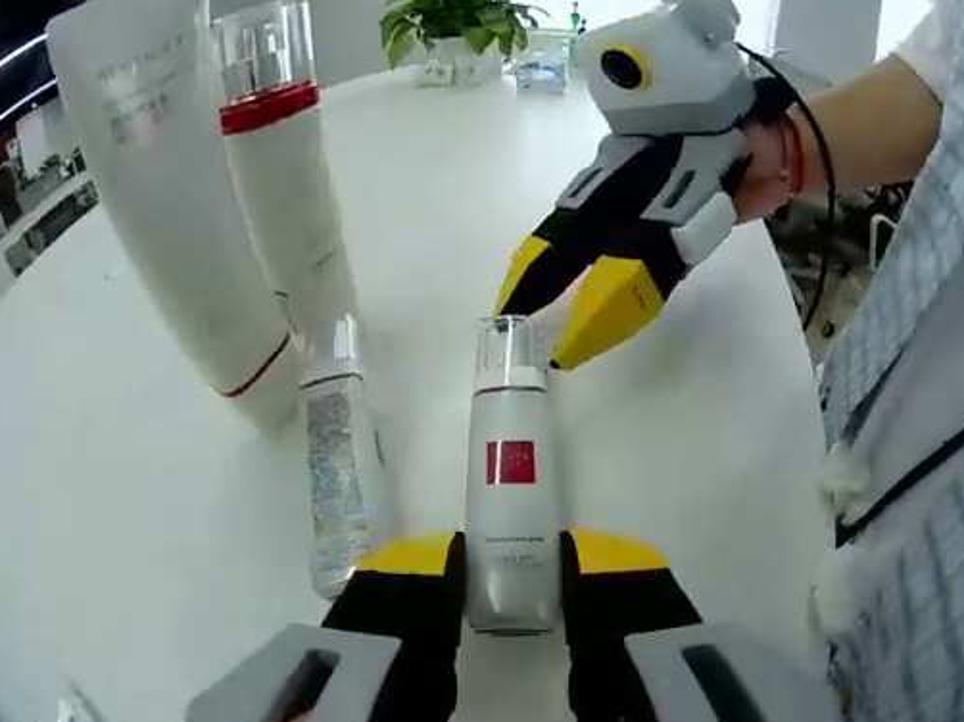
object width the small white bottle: 2.9 centimetres.
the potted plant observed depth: 68.8 centimetres.
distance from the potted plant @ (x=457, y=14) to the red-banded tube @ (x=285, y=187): 87.0 centimetres.
